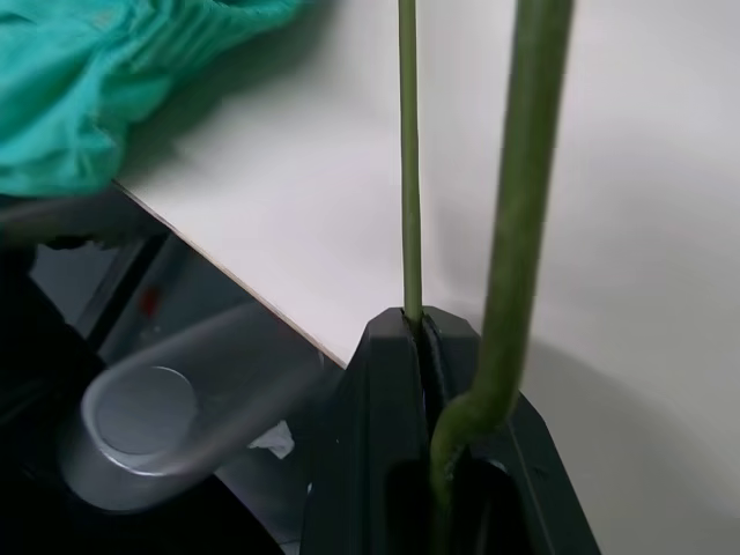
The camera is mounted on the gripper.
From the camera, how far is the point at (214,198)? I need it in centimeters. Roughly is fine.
approximately 13 cm
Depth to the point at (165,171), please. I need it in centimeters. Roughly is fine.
approximately 13 cm
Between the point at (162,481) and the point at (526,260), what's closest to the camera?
the point at (526,260)
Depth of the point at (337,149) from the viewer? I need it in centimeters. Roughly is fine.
approximately 12 cm
